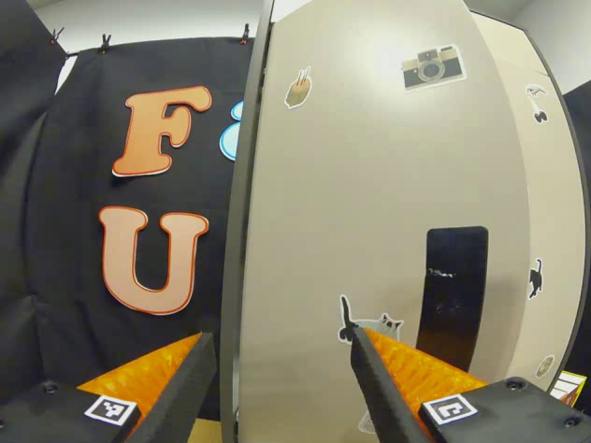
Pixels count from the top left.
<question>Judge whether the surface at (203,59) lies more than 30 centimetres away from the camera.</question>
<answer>Yes.</answer>
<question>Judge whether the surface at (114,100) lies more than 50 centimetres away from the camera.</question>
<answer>Yes.</answer>
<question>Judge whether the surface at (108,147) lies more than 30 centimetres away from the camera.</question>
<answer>Yes.</answer>
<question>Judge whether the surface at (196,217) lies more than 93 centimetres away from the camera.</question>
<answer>No.</answer>
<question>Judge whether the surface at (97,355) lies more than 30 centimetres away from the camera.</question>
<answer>Yes.</answer>
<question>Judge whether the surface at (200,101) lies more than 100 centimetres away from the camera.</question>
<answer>No.</answer>
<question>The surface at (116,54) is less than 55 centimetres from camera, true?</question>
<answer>No.</answer>
